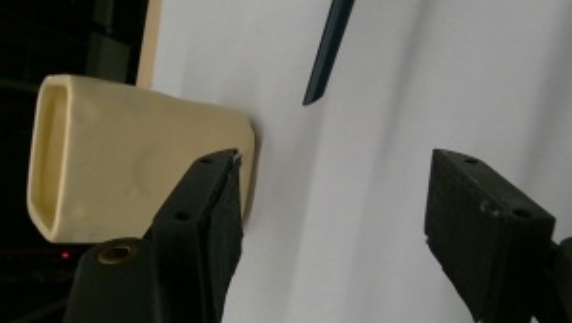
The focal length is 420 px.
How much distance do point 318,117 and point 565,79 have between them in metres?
0.120

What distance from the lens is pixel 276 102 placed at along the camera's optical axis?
0.260 m

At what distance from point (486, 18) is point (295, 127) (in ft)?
0.382

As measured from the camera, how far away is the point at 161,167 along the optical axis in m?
0.221

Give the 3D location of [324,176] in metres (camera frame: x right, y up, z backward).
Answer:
(0.021, -0.008, -0.222)

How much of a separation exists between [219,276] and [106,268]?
0.024 m

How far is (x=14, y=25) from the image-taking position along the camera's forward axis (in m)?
1.336

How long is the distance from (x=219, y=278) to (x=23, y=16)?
1571mm

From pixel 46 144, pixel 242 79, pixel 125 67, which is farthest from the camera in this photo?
pixel 125 67

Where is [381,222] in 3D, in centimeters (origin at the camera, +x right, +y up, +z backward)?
(4.5, -2.9, -19.0)

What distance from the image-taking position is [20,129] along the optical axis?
4.498ft

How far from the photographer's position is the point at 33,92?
4.533 ft

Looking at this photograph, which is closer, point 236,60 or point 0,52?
point 236,60

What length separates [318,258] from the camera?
0.219 m

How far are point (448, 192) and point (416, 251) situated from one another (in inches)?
3.32

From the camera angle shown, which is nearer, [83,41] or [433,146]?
[433,146]

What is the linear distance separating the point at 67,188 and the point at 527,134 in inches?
7.74

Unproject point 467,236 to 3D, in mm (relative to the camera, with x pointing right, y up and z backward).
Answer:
(40, -16, -87)

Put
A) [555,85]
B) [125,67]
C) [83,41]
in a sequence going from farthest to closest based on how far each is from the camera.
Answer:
[125,67]
[83,41]
[555,85]

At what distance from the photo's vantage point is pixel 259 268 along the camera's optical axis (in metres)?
0.259

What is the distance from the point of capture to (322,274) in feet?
0.710

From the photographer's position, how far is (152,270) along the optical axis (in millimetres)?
70
